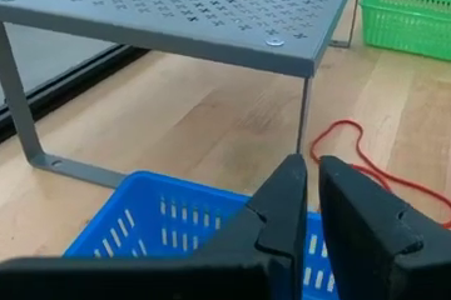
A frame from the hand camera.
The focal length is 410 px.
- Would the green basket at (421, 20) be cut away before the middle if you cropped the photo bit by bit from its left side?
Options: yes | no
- no
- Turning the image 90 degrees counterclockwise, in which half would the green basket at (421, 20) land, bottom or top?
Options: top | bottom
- top
